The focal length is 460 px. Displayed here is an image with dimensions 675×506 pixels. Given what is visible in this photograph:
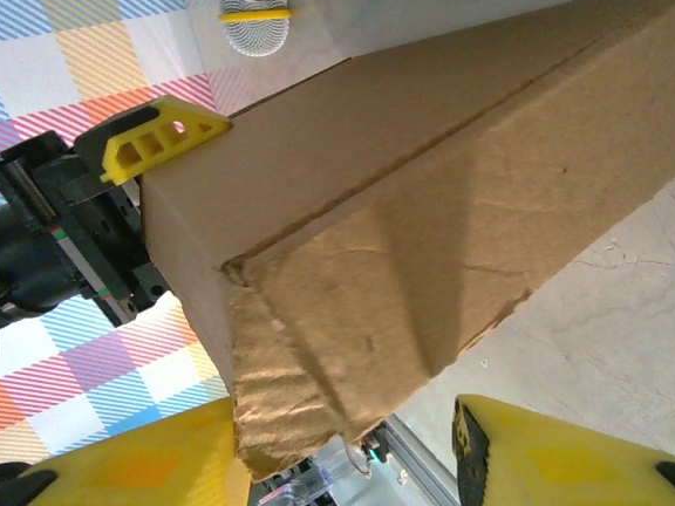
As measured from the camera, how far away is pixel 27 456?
768mm

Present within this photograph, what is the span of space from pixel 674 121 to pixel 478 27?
10.3 centimetres

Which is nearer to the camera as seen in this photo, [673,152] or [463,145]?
[463,145]

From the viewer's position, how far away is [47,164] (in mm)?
195

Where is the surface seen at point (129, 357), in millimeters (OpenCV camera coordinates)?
(-353, 178, 788)

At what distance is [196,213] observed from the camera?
10.9 cm

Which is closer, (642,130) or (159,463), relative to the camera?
(159,463)

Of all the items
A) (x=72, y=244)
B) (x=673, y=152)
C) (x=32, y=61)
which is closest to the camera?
(x=673, y=152)

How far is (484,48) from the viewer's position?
0.14 m

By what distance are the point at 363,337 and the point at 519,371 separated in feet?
0.70

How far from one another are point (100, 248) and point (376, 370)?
176mm

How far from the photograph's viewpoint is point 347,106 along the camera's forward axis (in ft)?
0.51

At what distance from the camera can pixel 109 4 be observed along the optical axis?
60.1 cm

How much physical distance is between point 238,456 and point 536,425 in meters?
0.05

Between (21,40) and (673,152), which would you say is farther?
(21,40)

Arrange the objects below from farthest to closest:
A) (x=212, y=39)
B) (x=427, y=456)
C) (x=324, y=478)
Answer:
(x=324, y=478)
(x=212, y=39)
(x=427, y=456)

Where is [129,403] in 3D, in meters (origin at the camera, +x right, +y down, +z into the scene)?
(-0.368, 0.266, 0.820)

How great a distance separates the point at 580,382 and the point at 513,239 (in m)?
0.17

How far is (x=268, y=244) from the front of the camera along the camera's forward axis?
74mm

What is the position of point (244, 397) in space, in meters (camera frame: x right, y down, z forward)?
(-0.015, 0.024, 0.076)

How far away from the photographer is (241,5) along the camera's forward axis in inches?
12.24

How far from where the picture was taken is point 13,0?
556 mm

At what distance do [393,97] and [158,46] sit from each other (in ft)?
2.05
